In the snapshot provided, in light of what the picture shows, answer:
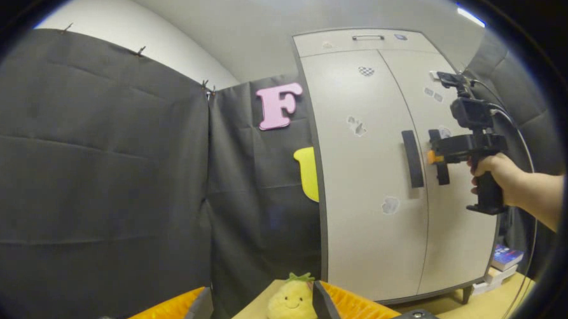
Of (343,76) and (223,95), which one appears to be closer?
(343,76)

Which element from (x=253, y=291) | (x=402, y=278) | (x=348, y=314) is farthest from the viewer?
(x=253, y=291)

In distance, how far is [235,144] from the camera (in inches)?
43.62

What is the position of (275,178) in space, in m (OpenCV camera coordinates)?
(-0.042, 0.112, 1.038)

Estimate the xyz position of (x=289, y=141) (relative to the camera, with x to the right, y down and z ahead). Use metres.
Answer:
(0.031, -0.109, 1.065)

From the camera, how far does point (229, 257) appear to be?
992mm

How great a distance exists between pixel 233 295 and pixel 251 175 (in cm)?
84.5

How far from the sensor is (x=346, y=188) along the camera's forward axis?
1.518ft

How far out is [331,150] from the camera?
1.614 feet

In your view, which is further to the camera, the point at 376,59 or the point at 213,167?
the point at 213,167

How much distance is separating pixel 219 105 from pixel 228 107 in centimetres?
6.6

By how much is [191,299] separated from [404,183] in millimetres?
487

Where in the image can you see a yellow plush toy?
[291,303]

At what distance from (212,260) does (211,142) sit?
0.804m

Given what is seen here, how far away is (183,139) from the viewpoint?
969mm

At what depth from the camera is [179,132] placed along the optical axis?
3.106 feet

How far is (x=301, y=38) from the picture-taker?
595mm

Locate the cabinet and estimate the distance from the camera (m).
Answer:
(362, 209), 0.442 m

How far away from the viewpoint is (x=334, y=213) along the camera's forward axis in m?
0.458
